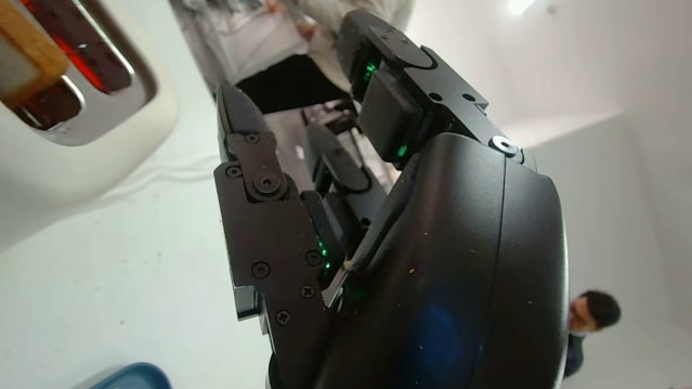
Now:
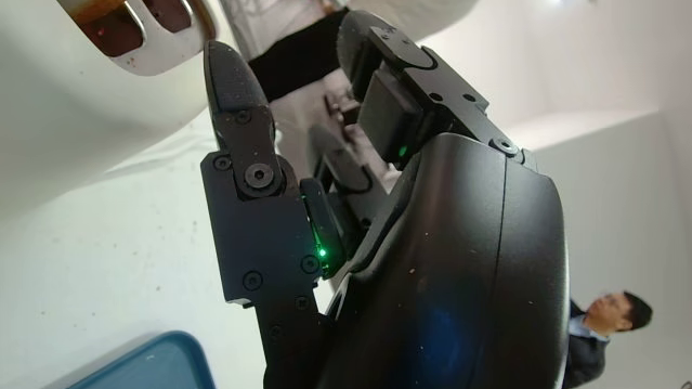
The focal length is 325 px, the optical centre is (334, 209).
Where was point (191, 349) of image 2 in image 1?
[156, 380]
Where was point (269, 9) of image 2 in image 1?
[241, 28]
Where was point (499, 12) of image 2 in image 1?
[466, 25]
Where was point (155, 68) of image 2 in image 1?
[91, 133]
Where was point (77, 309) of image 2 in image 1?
[39, 348]
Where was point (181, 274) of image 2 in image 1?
[145, 305]
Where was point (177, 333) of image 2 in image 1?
[141, 365]
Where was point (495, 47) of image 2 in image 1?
[464, 58]
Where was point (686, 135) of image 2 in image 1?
[648, 135]
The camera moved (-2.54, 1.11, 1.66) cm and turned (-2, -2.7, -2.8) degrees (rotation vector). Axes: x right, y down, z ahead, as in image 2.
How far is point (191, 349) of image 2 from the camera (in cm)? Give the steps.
Same point in image 1: (156, 380)
Lens distortion: small
Corrected for the turn = (156, 380) rotated by (2, 2.7, 2.8) degrees = (171, 354)
Shift in x = 171 - 191 = -20 px
Pixels from centre = 171 - 334 = -163 px
Depth = (focal length × move right - pixels from centre × move ahead) / shift = (325 × (-2.54) - (-163) × 1.66) / (-20) = (-825.5 - (-270.58)) / (-20) = -554.92 / (-20) = 27.7 cm
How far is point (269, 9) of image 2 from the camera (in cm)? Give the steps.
Same point in image 1: (241, 28)
Lens distortion: small
Corrected for the turn = (241, 28) rotated by (2, 2.7, 2.8) degrees = (265, 11)
Shift in x = 265 - 269 = -4 px, too small to triangulate
Depth by eye ≈ 255.5 cm
